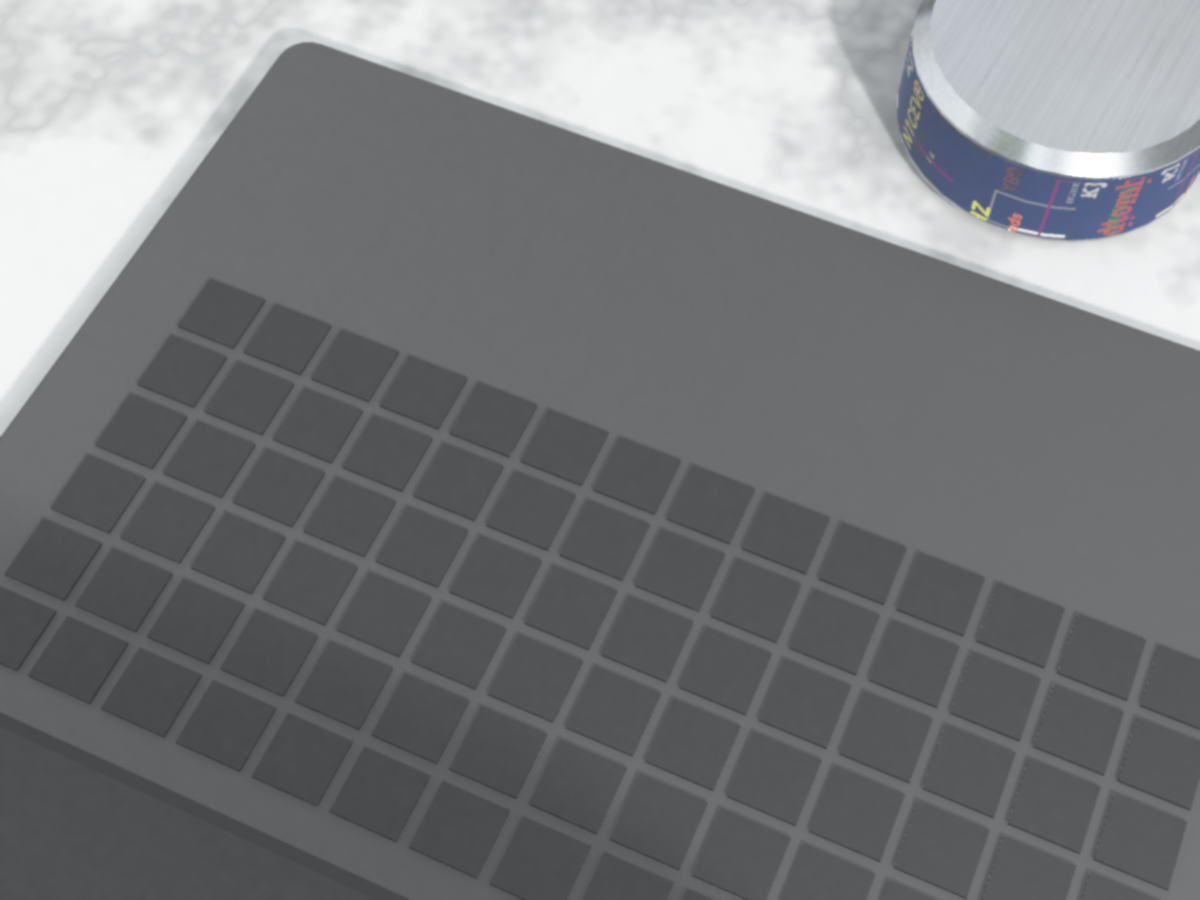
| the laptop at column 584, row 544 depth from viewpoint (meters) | 0.399 |
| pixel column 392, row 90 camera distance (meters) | 0.471 |
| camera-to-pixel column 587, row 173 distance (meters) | 0.457 |
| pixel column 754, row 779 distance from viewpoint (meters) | 0.371 |
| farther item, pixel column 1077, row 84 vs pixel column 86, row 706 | pixel column 1077, row 84 |
